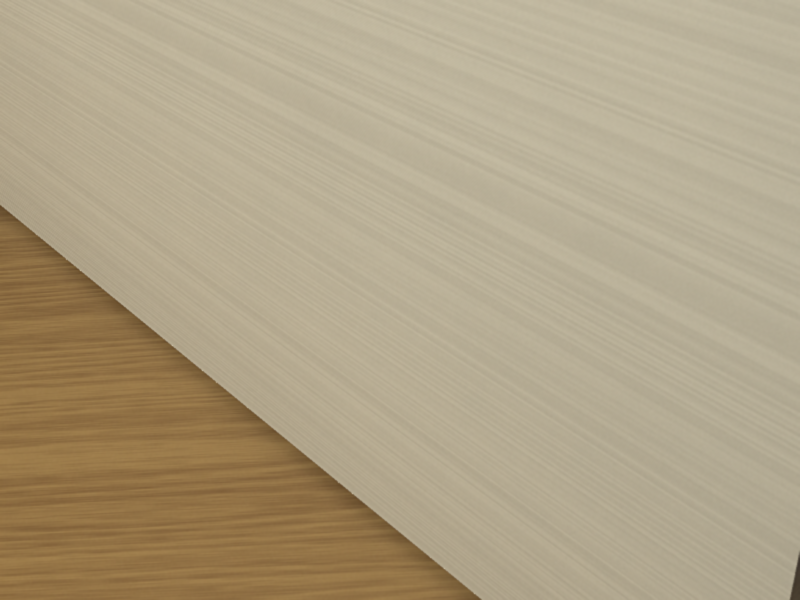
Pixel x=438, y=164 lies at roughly 173 mm from the camera.
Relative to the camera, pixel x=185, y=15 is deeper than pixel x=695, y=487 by 55 mm.
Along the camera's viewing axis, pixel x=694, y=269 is 141 mm out.
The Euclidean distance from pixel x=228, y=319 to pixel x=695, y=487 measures 130 mm.
